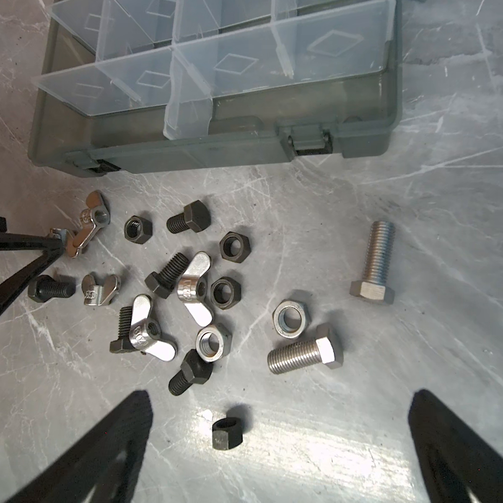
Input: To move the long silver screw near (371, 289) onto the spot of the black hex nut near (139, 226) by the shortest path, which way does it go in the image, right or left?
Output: Left
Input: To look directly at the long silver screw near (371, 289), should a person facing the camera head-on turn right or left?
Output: Left
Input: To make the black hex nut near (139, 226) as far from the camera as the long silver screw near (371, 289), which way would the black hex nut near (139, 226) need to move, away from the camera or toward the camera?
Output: Toward the camera
